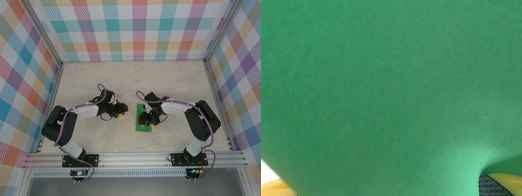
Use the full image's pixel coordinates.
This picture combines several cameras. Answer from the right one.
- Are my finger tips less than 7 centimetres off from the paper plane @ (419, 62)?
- Yes
